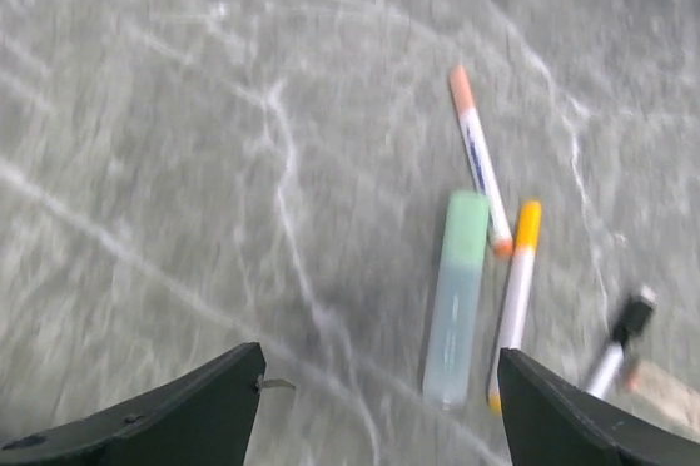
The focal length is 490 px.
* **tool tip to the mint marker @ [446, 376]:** 11.2 centimetres.
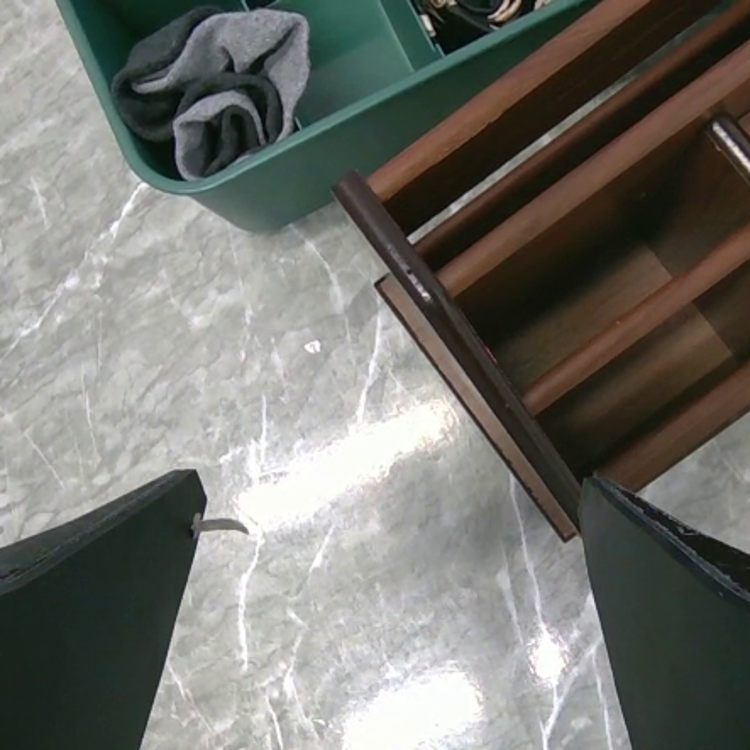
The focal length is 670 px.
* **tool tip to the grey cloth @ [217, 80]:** 19.1 centimetres.
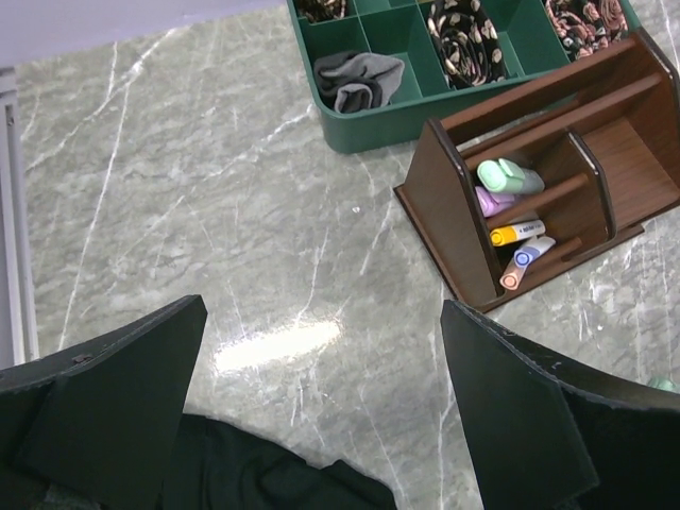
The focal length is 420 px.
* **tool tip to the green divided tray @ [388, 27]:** 37.5 centimetres.
